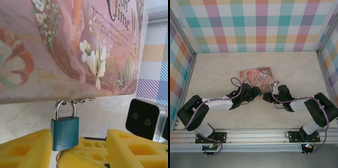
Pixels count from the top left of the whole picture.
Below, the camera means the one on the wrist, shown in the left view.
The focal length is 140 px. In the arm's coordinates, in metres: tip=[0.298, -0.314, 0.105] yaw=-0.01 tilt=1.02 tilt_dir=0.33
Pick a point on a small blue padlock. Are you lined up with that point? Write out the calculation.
Small blue padlock: at (65, 133)
Spot straight below the gripper: (55, 128)
Error right in the picture ≈ 0.007 m
Error up in the picture ≈ -0.006 m
Picture right, in the arm's axes = (cos(yaw), sin(yaw)) = (cos(-0.01), sin(-0.01)) = (1.000, -0.010)
Picture up, in the arm's axes = (-sin(yaw), cos(yaw)) = (0.010, 1.000)
Move = error right × picture right + error up × picture up = 0.007 × (1.000, -0.010) + (-0.006) × (0.010, 1.000) = (0.007, -0.006) m
Target = tip + move = (0.298, -0.314) + (0.007, -0.006) = (0.305, -0.320) m
Length of the move = √(0.007² + (-0.006)²) = 0.009 m
Lined up (within 0.02 m)? 0.009 < 0.02, so yes
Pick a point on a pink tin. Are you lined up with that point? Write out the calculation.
Pink tin: at (56, 45)
Spot straight below the gripper: (55, 128)
Error right in the picture ≈ -0.020 m
Error up in the picture ≈ 0.058 m
Picture right, in the arm's axes = (cos(yaw), sin(yaw)) = (cos(-0.01), sin(-0.01)) = (1.000, -0.010)
Picture up, in the arm's axes = (-sin(yaw), cos(yaw)) = (0.010, 1.000)
Move = error right × picture right + error up × picture up = -0.020 × (1.000, -0.010) + 0.058 × (0.010, 1.000) = (-0.019, 0.058) m
Target = tip + move = (0.298, -0.314) + (-0.019, 0.058) = (0.279, -0.256) m
Length of the move = √((-0.019)² + 0.058²) = 0.061 m
Lined up (within 0.02 m)? 0.061 ≥ 0.02, so no
